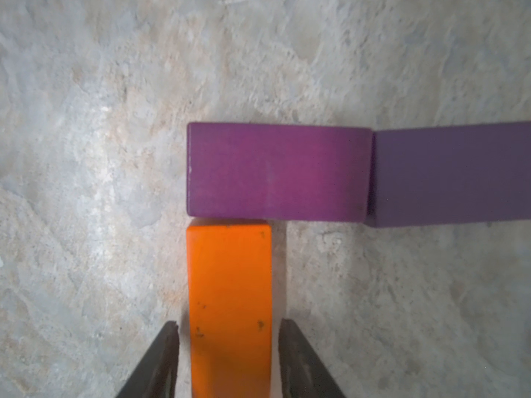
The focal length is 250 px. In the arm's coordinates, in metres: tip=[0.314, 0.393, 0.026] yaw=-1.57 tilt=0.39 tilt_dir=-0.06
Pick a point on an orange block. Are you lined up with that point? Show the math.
Orange block: at (229, 299)
Going straight down, the gripper lands at: (229, 331)
Gap right in the image ≈ -0.001 m
Gap up in the image ≈ 0.018 m
Image right, in the arm's axes = (cos(yaw), sin(yaw)) = (cos(-1.57), sin(-1.57)) = (0.001, -1.000)
Image up, in the arm's axes = (-sin(yaw), cos(yaw)) = (1.000, 0.001)
Move = gap right × image right + gap up × image up = -0.001 × (0.001, -1.000) + 0.018 × (1.000, 0.001) = (0.018, 0.001) m
Goal = tip + move = (0.314, 0.393) + (0.018, 0.001) = (0.332, 0.394) m
Distance to move = √(0.018² + 0.001²) = 0.018 m
Lined up (within 0.02 m)? 0.018 < 0.02, so yes
